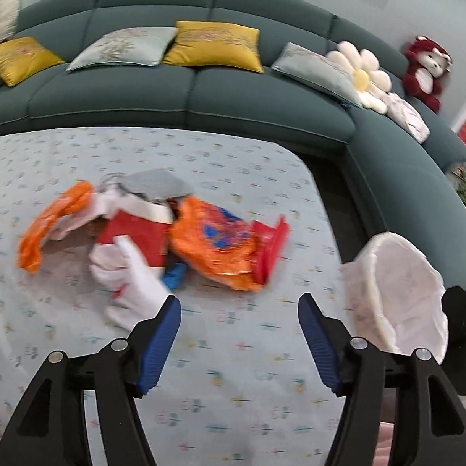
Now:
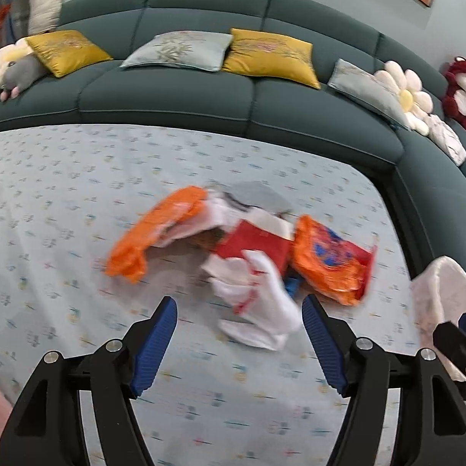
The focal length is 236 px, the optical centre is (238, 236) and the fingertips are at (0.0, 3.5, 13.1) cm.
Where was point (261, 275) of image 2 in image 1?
[126, 259]
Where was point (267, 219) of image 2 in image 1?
[137, 204]
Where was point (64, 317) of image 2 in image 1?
out of view
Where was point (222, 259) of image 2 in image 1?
[102, 247]
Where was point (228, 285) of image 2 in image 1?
[105, 271]
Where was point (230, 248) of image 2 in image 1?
[107, 236]
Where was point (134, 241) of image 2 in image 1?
[29, 236]
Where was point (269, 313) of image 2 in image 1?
[138, 296]
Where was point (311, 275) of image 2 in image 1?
[192, 258]
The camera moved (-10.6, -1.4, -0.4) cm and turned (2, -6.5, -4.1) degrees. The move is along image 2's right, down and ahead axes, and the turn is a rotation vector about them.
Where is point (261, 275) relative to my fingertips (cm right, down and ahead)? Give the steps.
In image 1: (126, 259)
Lens distortion: too large to triangulate
Estimated depth ≈ 21.9 cm
Right of the camera = (x - centre x) · depth / focal length = (261 - 238) · 21.9 / 236 = 2.1 cm
Down from the camera = (y - centre y) · depth / focal length = (275 - 236) · 21.9 / 236 = 3.6 cm
Offset = (right, down, depth) - fingertips = (2.1, 3.6, 21.9) - (0.0, 3.5, 13.1) = (2.1, 0.1, 8.8) cm
Between the fingers? no
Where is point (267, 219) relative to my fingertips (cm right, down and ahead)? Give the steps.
In image 1: (137, 204)
Lens distortion: too large to triangulate
Estimated depth ≈ 24.5 cm
Right of the camera = (x - centre x) · depth / focal length = (267 - 238) · 24.5 / 236 = 3.0 cm
Down from the camera = (y - centre y) · depth / focal length = (219 - 236) · 24.5 / 236 = -1.8 cm
Offset = (right, down, depth) - fingertips = (3.0, -1.8, 24.5) - (0.0, 3.5, 13.1) = (3.0, -5.3, 11.4) cm
Between the fingers? no
